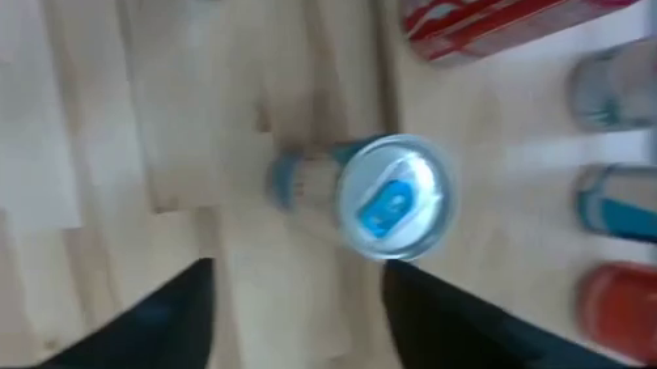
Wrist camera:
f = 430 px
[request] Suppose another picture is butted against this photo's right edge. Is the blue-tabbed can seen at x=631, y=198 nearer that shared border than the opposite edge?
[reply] yes
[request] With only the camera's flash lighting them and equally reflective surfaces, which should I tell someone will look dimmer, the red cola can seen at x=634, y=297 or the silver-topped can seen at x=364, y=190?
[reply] the red cola can
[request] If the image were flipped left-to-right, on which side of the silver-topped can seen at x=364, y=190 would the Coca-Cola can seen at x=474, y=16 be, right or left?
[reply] left
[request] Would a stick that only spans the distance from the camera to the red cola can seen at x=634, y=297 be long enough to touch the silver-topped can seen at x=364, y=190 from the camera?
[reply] yes
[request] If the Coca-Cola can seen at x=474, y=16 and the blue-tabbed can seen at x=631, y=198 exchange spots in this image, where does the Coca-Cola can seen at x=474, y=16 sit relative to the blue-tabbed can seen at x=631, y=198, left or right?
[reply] right
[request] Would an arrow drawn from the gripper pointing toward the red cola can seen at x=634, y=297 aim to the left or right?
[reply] right
